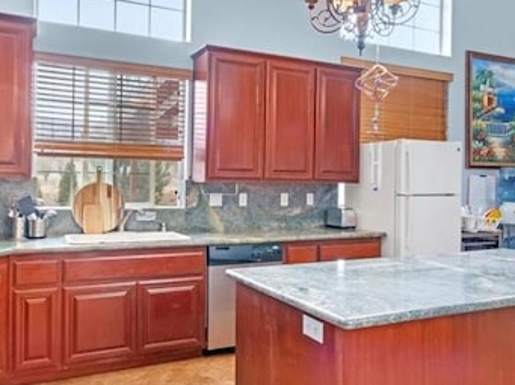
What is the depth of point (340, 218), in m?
4.63
